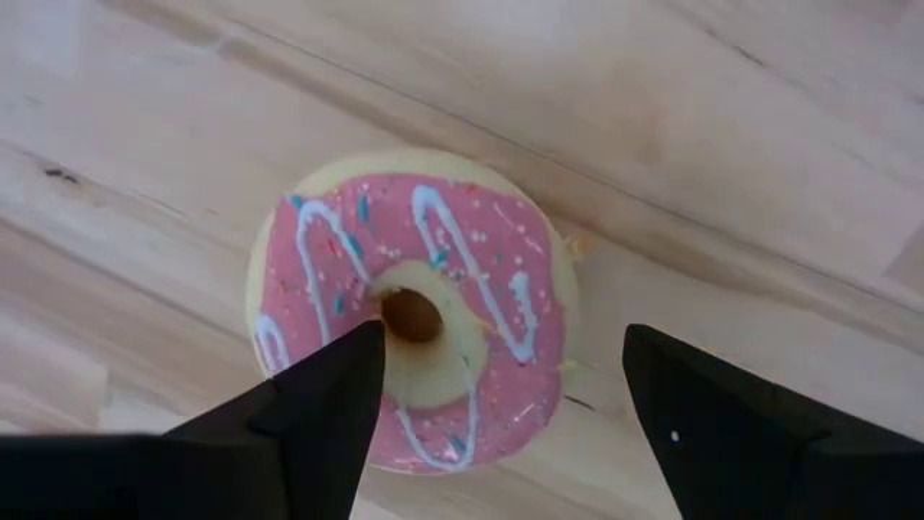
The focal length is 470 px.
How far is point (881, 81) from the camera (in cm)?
10.3
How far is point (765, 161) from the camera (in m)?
0.110
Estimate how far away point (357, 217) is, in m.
0.099
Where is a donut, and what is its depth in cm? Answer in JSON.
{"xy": [406, 240], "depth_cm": 9.9}
